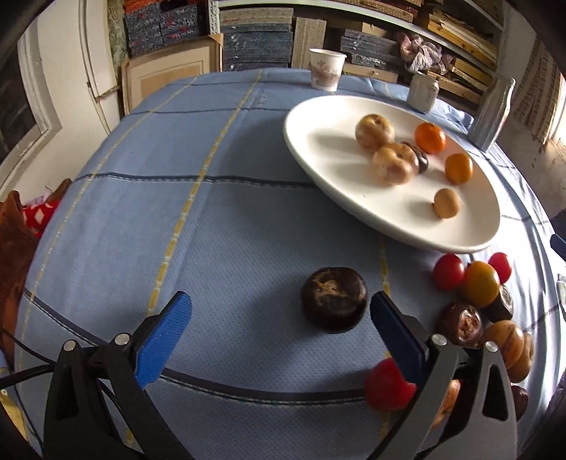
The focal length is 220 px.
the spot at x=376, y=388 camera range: 84 millimetres.
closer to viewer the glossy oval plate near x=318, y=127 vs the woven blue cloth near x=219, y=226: The woven blue cloth.
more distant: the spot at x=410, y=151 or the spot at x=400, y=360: The spot at x=410, y=151.
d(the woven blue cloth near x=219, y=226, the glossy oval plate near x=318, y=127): 159 millimetres.
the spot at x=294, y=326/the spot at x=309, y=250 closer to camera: The spot at x=294, y=326.
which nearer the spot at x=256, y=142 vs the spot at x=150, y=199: The spot at x=150, y=199.
